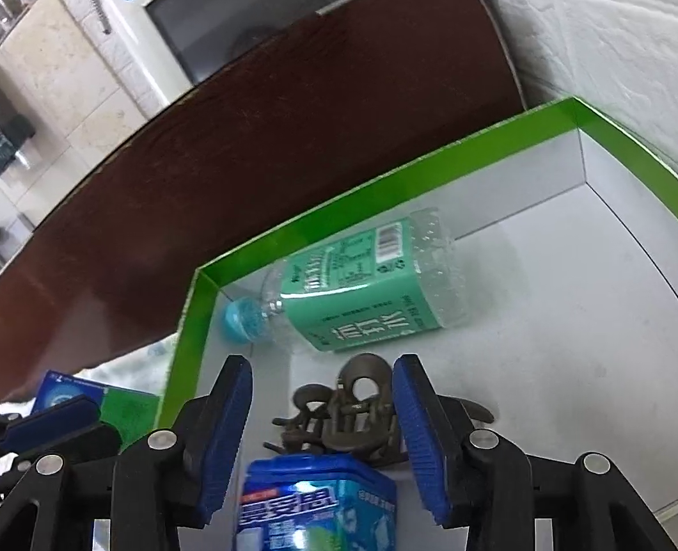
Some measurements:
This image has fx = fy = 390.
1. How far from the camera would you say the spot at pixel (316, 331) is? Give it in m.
0.218
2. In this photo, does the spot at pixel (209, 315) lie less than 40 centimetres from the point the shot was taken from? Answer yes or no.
yes
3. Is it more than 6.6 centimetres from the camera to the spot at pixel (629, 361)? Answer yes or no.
yes
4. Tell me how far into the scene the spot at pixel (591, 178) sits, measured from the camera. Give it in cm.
21.2
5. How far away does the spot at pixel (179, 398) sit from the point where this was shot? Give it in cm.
20.0
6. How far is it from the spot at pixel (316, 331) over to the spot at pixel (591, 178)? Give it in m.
0.200
